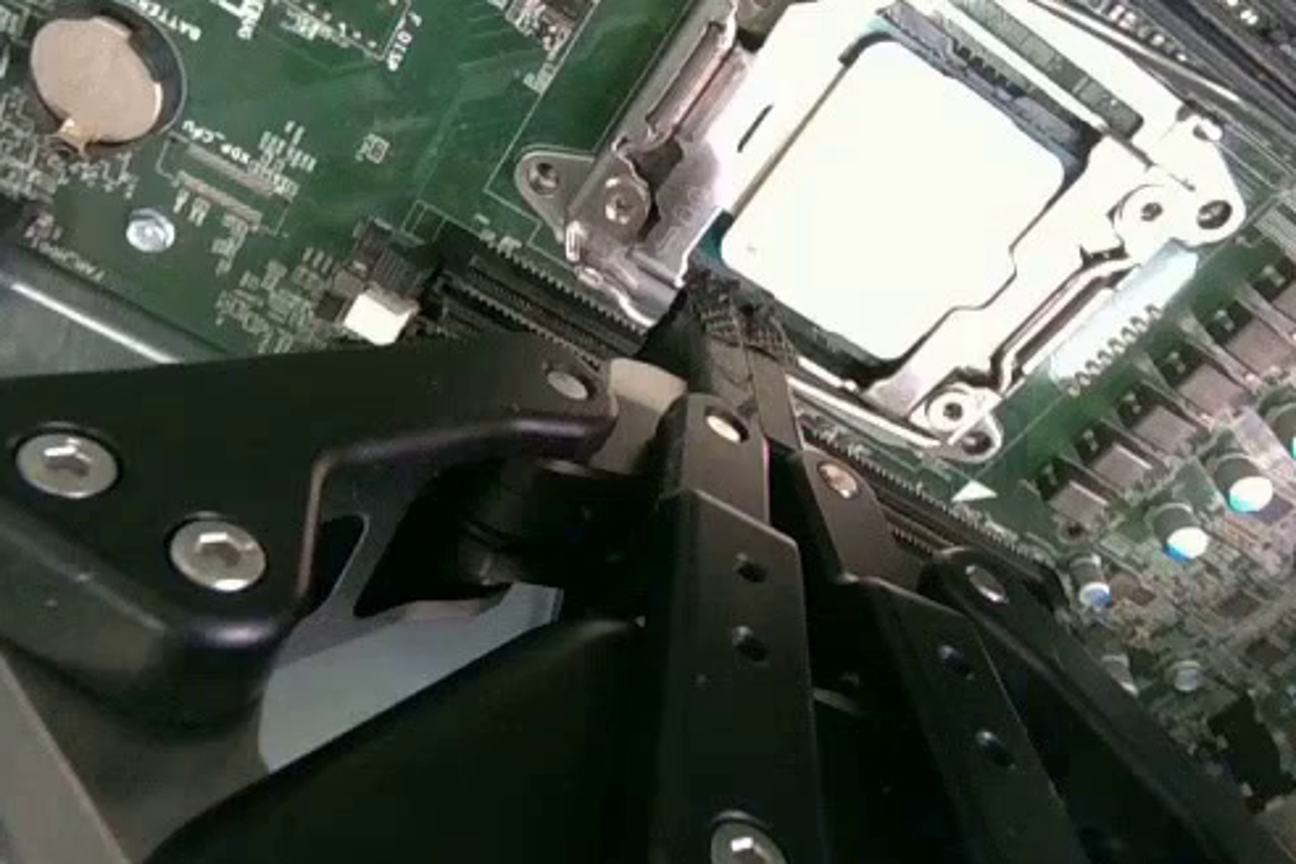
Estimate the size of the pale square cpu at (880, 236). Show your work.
True size ≈ 4.3 cm
Opposite edges: (816, 322), (983, 98)
Size in pixels = √((983 - 816)² + (322 - 98)²) = 279 px
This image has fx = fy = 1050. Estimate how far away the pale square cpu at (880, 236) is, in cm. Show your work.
Distance = focal length × true size / size in pixels = 1050 × 4.3 / 279 = 16.2 cm
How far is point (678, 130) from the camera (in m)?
0.159
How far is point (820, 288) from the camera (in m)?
0.171
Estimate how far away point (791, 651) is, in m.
0.084
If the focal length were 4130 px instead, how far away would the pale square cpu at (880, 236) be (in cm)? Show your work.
Distance = focal length × true size / size in pixels = 4130 × 4.3 / 279 = 63.7 cm
